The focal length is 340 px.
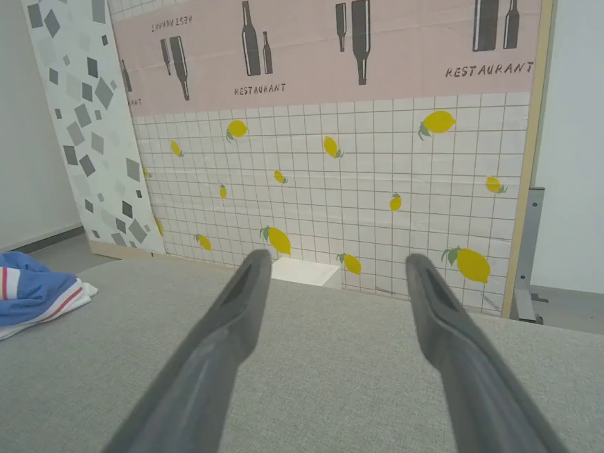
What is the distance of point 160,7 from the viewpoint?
41.28 inches

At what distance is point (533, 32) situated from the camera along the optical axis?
0.64 meters

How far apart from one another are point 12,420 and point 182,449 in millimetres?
366

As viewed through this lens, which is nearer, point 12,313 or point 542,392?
point 542,392

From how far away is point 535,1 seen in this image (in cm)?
62.5

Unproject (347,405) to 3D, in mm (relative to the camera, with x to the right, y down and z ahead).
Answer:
(39, 151, 284)

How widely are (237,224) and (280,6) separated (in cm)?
66.5

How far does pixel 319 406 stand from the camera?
0.936 ft

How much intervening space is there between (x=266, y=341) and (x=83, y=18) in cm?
139.2

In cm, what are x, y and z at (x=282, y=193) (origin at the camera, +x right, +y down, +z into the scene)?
(-5.6, -10.1, 106.3)

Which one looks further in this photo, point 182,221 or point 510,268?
point 182,221

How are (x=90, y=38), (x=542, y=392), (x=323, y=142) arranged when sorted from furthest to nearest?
(x=90, y=38), (x=323, y=142), (x=542, y=392)

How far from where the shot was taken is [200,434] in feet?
0.24

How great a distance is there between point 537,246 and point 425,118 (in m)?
0.50

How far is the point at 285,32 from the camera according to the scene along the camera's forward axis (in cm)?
89.2

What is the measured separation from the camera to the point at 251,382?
32.1 centimetres

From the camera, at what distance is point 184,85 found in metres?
1.10

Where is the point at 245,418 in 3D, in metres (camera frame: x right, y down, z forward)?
(-0.046, 0.158, 0.282)

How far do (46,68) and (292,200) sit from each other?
118.9 centimetres

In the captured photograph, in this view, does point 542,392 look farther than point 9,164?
No

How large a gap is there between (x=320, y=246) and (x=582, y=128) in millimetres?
749

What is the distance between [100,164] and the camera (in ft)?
4.76

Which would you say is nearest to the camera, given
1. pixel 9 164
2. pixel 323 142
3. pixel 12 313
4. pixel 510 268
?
pixel 12 313
